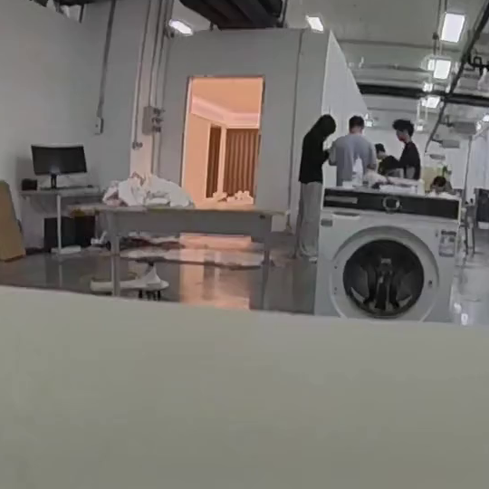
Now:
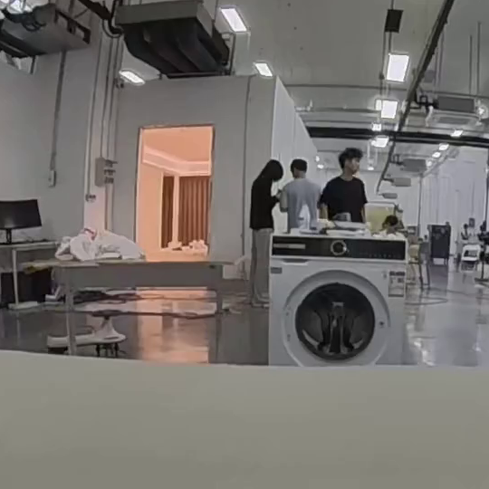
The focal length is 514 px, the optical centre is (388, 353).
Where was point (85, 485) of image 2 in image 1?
[135, 427]
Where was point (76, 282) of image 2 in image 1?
[122, 227]
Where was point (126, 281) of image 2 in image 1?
[172, 227]
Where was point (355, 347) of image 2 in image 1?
[401, 305]
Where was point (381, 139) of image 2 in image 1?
[432, 99]
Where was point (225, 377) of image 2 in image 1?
[277, 324]
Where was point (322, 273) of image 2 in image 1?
[373, 228]
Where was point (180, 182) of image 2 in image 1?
[227, 134]
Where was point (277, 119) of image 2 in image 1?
[328, 74]
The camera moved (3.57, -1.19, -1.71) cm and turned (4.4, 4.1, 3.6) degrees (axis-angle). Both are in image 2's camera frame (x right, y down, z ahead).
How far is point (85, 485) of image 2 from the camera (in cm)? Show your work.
Same point in image 1: (135, 427)
Lens distortion: too large to triangulate
Depth by eye ≈ 50.6 cm
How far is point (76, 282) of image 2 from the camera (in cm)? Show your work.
Same point in image 1: (122, 227)
Lens distortion: too large to triangulate
Depth by eye ≈ 205.2 cm
